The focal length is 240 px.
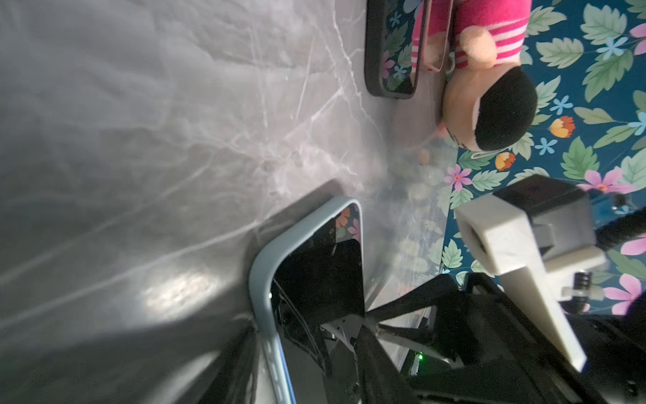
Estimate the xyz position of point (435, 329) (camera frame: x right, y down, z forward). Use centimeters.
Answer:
(7.8, 8.3, 16.6)

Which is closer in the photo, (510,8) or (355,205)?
(355,205)

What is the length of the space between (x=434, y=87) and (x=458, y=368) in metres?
0.260

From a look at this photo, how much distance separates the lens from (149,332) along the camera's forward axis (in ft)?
0.203

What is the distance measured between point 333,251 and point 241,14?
0.091 metres

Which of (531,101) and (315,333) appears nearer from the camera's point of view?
(315,333)

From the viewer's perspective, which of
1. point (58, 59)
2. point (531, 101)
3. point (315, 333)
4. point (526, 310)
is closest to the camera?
point (58, 59)

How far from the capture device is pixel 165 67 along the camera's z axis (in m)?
0.056

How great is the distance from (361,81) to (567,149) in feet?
1.941

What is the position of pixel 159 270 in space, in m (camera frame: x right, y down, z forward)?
(-0.044, 0.017, 0.062)

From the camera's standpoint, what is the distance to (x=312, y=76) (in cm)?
10.1

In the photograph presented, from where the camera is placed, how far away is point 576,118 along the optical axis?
19.03 inches

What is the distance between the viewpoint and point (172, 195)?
62mm

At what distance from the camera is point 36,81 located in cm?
4.0

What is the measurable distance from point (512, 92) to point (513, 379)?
27.9 cm

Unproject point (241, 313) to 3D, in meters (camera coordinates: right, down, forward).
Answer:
(-0.031, 0.040, 0.088)

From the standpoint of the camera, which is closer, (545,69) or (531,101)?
(531,101)

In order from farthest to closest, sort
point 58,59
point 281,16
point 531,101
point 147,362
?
1. point 531,101
2. point 281,16
3. point 147,362
4. point 58,59

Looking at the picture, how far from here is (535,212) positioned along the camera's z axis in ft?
0.365

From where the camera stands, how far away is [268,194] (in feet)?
0.298

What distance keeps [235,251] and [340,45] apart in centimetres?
10.0

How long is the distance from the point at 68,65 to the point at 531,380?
18.8 cm

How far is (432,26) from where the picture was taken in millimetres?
210
